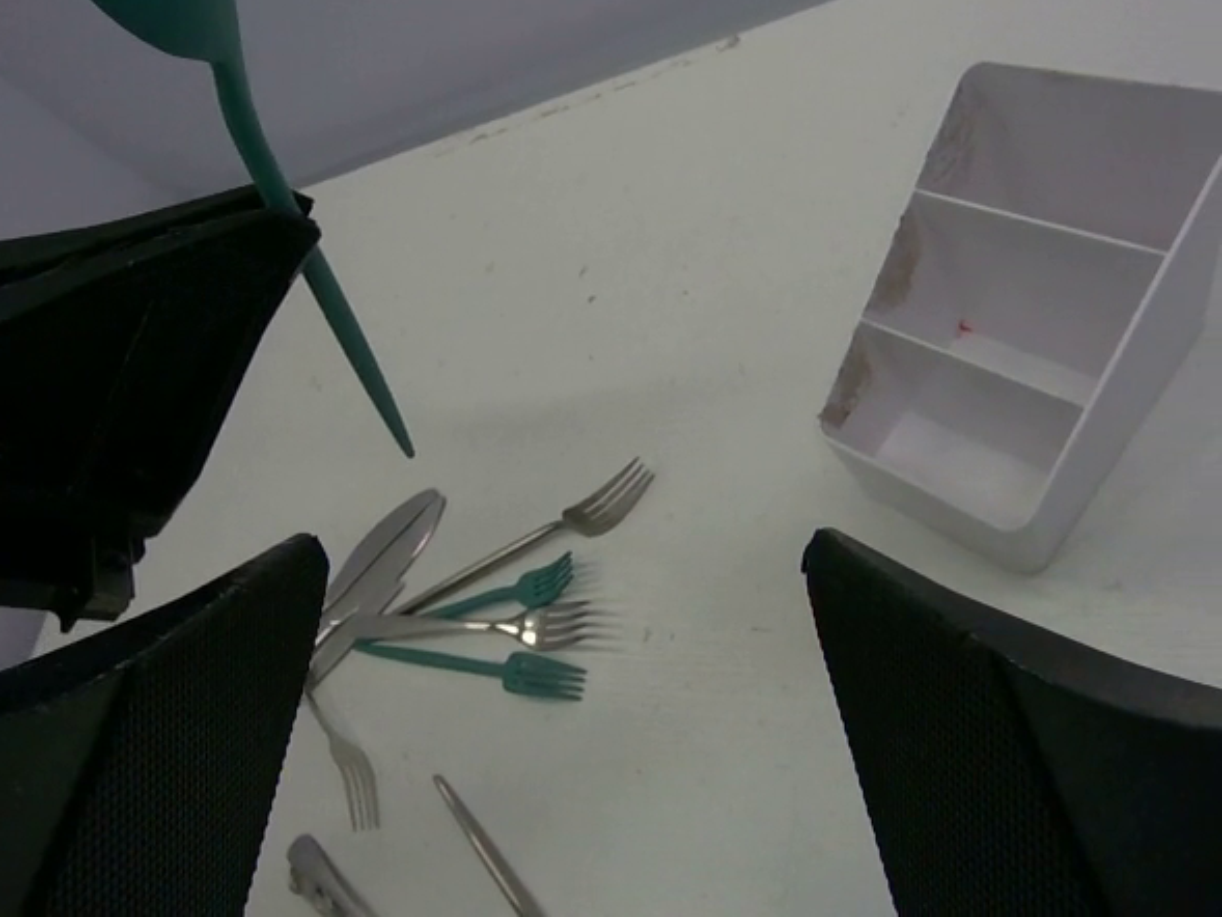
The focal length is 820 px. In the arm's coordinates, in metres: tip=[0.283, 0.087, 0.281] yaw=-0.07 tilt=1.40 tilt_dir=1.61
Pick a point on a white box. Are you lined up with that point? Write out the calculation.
White box: pixel (1131, 388)
Going straight down, the gripper lands at: (906, 726)
Gap right in the image ≈ 0.115 m
Gap up in the image ≈ 0.106 m
Image right, in the arm's axes = (cos(yaw), sin(yaw)) = (cos(-0.07), sin(-0.07)) = (0.998, -0.070)
Image up, in the arm's axes = (-sin(yaw), cos(yaw)) = (0.070, 0.998)
Move = gap right · image right + gap up · image up = 0.115 · (0.998, -0.070) + 0.106 · (0.070, 0.998) = (0.122, 0.098) m
New position = tip + move = (0.283, 0.087) + (0.122, 0.098) = (0.405, 0.185) m
Distance to move = √(0.122² + 0.098²) = 0.156 m
Lined up (within 0.02 m)? 0.156 ≥ 0.02, so no
